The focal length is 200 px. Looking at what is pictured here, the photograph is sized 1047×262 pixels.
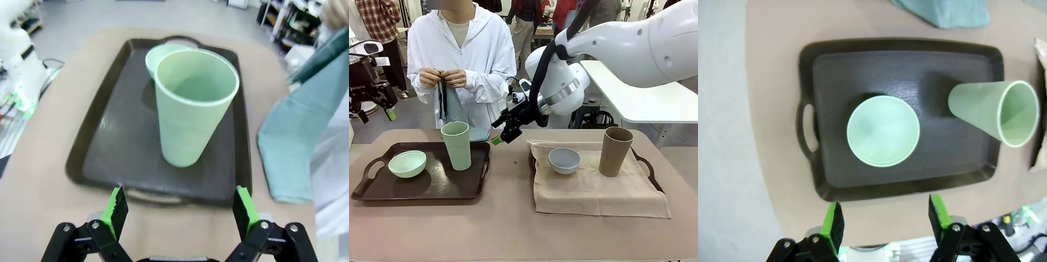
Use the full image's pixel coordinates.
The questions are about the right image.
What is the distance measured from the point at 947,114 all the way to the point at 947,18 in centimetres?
20.3

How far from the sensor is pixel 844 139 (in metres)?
0.37

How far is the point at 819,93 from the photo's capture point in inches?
13.27

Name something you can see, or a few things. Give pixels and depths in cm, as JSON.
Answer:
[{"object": "mint bowl", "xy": [883, 131], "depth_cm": 35.1}]

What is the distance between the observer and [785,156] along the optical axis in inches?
13.94

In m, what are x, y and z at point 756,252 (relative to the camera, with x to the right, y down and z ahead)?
(-0.996, 1.035, 1.328)

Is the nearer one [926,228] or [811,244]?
[811,244]

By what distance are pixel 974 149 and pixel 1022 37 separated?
36.9cm

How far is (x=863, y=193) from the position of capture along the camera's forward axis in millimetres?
395

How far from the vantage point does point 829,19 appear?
305 mm

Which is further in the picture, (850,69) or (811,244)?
(850,69)

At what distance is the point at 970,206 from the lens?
0.51 meters

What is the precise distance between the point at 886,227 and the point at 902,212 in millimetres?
58

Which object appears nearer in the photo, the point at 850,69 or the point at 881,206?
the point at 850,69

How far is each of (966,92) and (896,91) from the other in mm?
129

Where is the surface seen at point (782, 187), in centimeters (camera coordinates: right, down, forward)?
(-17.7, 10.8, 37.0)

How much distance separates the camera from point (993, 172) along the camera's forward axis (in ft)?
1.49

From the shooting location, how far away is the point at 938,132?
1.331 ft
